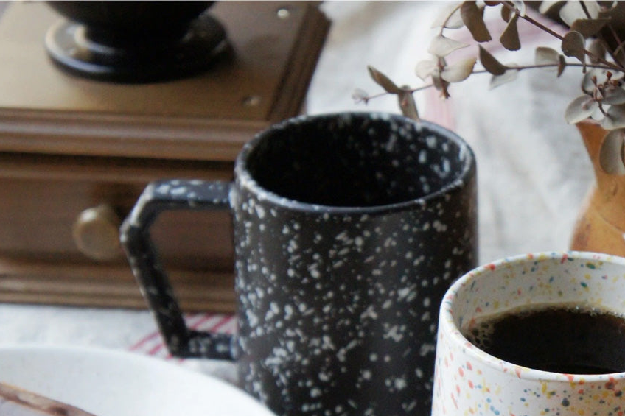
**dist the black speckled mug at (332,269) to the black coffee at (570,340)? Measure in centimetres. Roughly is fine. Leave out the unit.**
9

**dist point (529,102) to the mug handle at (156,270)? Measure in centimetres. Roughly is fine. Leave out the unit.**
21

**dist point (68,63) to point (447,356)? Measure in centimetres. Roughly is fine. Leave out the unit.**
28

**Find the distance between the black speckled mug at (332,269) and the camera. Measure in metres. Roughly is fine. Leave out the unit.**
0.56

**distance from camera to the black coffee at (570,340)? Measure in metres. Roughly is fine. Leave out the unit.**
0.51

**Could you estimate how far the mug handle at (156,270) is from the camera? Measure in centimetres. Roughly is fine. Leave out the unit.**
62

